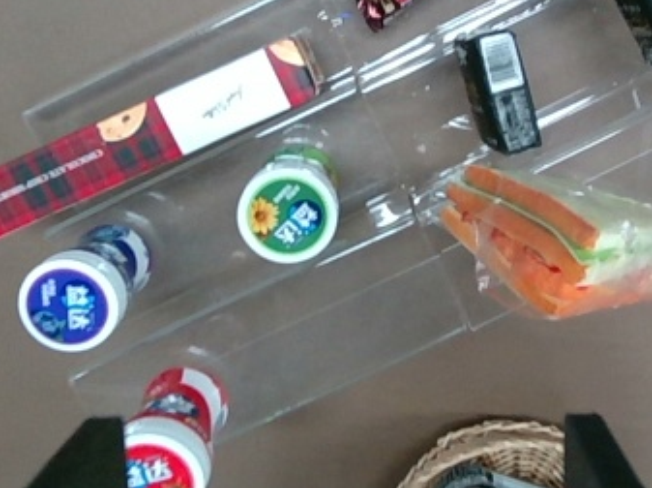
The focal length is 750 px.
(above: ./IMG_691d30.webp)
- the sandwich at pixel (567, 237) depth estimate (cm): 32.8
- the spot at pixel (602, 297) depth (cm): 35.4
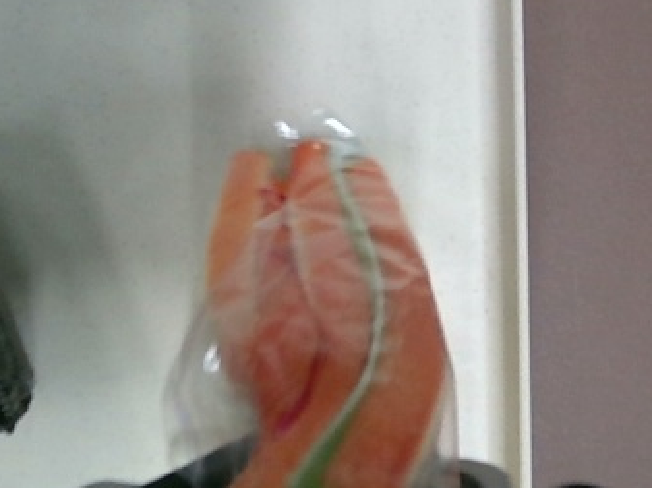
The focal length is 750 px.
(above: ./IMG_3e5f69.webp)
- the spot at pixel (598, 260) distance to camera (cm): 22.8
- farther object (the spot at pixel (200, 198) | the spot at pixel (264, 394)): spot at pixel (200, 198)
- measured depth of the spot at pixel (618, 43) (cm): 21.9
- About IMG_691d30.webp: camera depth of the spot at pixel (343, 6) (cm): 54.2
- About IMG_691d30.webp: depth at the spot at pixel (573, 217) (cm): 32.8
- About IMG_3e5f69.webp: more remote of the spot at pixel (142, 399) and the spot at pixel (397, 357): spot at pixel (142, 399)
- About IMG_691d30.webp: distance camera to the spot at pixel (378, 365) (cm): 61.7
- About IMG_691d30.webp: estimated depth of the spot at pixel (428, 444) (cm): 63.9
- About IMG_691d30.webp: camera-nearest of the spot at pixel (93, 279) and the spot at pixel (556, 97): spot at pixel (93, 279)
